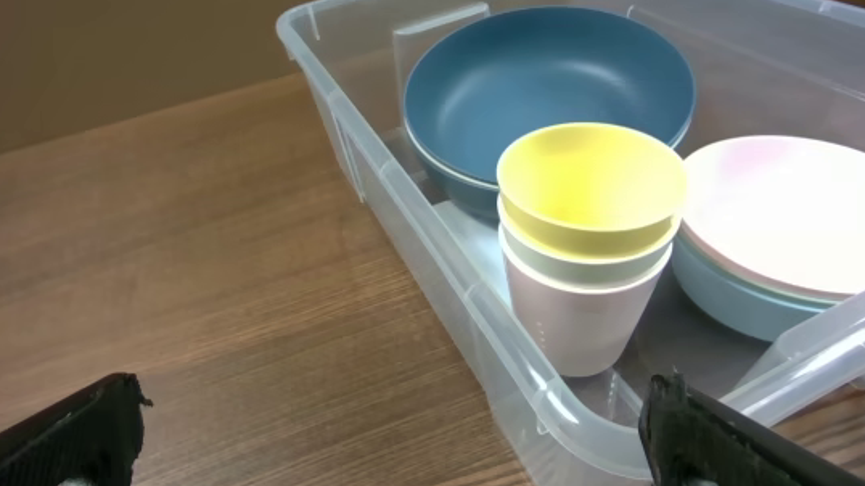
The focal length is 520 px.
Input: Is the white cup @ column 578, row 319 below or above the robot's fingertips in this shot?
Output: Above.
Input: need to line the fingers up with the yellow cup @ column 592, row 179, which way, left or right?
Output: Right.
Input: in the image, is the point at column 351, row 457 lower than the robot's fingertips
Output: Yes.
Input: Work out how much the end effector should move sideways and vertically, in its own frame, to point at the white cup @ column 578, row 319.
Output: Right by 8.1 cm and down by 7.0 cm.
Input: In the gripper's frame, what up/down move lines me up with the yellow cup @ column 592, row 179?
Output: Down by 2.0 cm.
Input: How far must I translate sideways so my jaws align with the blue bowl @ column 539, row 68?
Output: Right by 11.9 cm.
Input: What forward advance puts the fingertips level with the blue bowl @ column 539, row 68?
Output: 36.9 cm.
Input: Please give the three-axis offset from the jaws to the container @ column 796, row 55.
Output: Right by 23.4 cm, up by 2.3 cm and forward by 24.0 cm.
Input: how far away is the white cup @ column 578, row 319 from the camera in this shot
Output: 23.0 cm.
